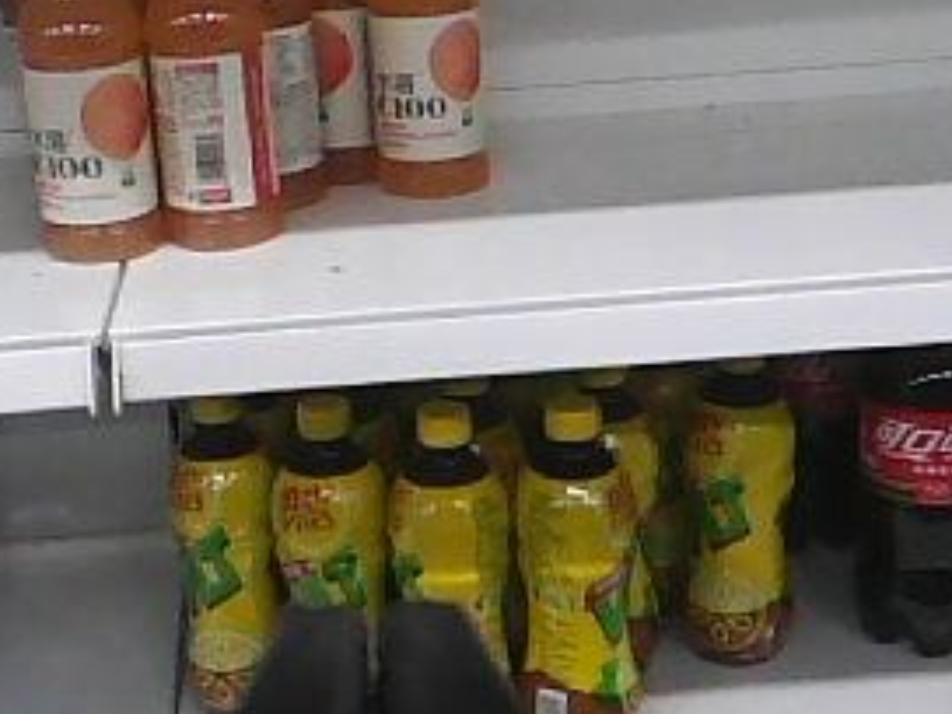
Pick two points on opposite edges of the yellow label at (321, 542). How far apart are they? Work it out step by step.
Real size ≈ 6.1 cm
Edge pixels: (274, 545), (383, 540)
Size in pixels = √((383 − 274)² + (545 − 540)²) = 109 px
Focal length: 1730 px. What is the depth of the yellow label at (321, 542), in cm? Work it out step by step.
Depth = focal length × real size ÷ size in pixels = 1730 × 6.1 ÷ 109 = 96.8 cm
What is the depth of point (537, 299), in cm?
82.6
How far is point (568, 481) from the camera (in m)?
0.92
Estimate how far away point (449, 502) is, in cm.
92.4
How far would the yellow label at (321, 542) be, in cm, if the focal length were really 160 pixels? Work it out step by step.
Depth = focal length × real size ÷ size in pixels = 160 × 6.1 ÷ 109 = 9.0 cm
